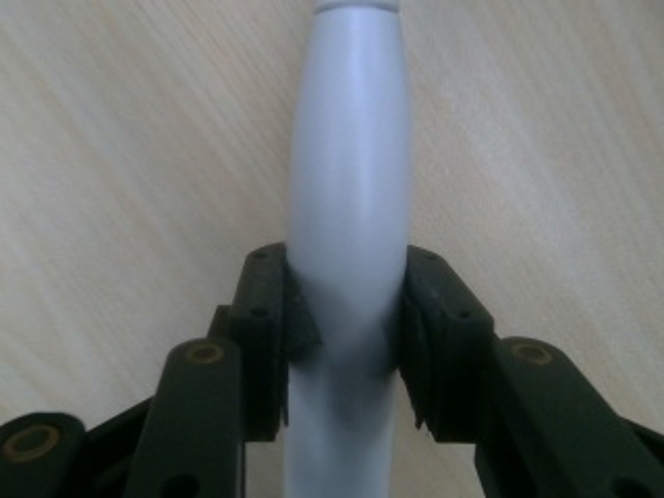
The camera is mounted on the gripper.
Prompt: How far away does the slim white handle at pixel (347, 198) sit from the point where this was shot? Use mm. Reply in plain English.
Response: Relative to the camera, the slim white handle at pixel (347, 198) sits at a depth of 86 millimeters.

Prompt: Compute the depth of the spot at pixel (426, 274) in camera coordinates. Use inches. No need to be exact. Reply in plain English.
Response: Seen from the camera, the spot at pixel (426, 274) lies at a depth of 4 inches.

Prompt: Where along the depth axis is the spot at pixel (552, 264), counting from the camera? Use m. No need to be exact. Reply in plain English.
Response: In camera coordinates, the spot at pixel (552, 264) has a depth of 0.13 meters.

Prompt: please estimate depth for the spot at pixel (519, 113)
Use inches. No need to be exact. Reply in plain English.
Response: The depth of the spot at pixel (519, 113) is 5 inches.

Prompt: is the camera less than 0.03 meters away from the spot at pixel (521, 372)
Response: no

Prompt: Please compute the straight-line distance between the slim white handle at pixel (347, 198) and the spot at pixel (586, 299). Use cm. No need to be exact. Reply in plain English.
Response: A straight line from the slim white handle at pixel (347, 198) to the spot at pixel (586, 299) would be 9 centimeters long.

